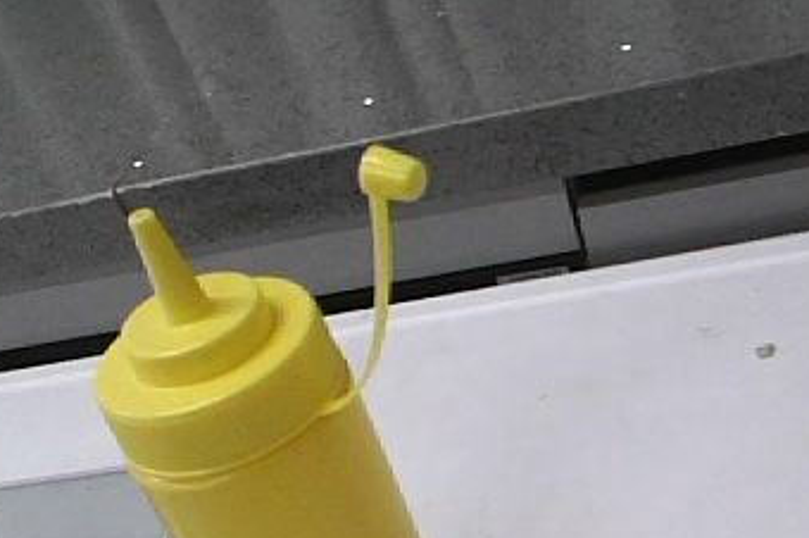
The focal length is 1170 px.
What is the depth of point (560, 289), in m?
0.593
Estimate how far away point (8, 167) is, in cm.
66.9
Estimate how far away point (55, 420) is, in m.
0.620
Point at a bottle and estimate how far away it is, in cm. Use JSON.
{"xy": [236, 413], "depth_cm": 28.9}
